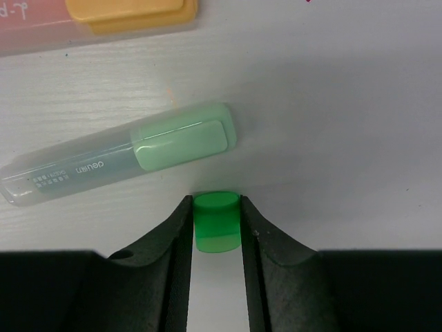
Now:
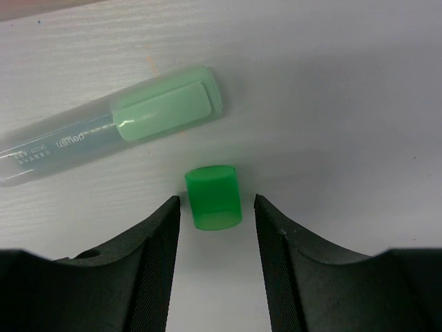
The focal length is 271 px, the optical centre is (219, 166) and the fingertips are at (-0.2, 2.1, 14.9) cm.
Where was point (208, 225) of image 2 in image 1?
[211, 247]
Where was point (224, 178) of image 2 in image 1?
[229, 205]
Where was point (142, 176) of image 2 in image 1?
[153, 199]
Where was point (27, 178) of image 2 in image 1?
[43, 199]
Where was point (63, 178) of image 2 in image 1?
[75, 198]
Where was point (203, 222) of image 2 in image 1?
[206, 245]
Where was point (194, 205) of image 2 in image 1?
[199, 229]
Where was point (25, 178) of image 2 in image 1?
[40, 199]
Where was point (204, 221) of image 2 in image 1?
[208, 244]
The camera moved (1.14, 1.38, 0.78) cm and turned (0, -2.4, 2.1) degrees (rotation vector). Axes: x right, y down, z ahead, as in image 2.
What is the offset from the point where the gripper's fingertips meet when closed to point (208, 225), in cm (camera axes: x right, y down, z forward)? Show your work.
In image 1: (211, 247)
Lens distortion: small
With the camera's turn undone = (211, 247) rotated by (0, 2.4, -2.1) degrees = (225, 247)
Parallax in y = 247 − 225 = 22 px
Pixels from centre = 247 − 166 = 81 px
Depth = (focal length × move down − pixels from centre × move ahead) ÷ parallax = (271 × 1.38 − 81 × 0.78) ÷ 22 = (373.98 − 63.18) ÷ 22 = 310.8 ÷ 22 = 14.1 cm
Right of the camera = (x − centre x) × depth ÷ focal length = (208 − 219) × 14.1 ÷ 271 = -0.6 cm
Down from the camera = (y − centre y) × depth ÷ focal length = (225 − 166) × 14.1 ÷ 271 = 3.1 cm
From the fingertips = (right, down, depth) − fingertips = (-0.6, 3.1, 14.1) − (-0.2, 2.1, 14.9) = (-0.4, 1.0, -0.8) cm
Between the fingers? yes
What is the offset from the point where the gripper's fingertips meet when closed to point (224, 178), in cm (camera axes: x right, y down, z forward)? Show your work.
In image 1: (229, 205)
Lens distortion: small
With the camera's turn undone = (229, 205) rotated by (0, 2.4, -2.1) degrees = (242, 204)
Parallax in y = 204 − 178 = 26 px
Pixels from centre = 204 − 166 = 38 px
Depth = (focal length × move down − pixels from centre × move ahead) ÷ parallax = (271 × 1.38 − 38 × 0.78) ÷ 26 = (373.98 − 29.64) ÷ 26 = 344.34 ÷ 26 = 13.2 cm
Right of the camera = (x − centre x) × depth ÷ focal length = (224 − 219) × 13.2 ÷ 271 = 0.2 cm
Down from the camera = (y − centre y) × depth ÷ focal length = (178 − 166) × 13.2 ÷ 271 = 0.6 cm
From the fingertips = (right, down, depth) − fingertips = (0.2, 0.6, 13.2) − (-0.2, 2.1, 14.9) = (0.4, -1.5, -1.7) cm
Between the fingers? no
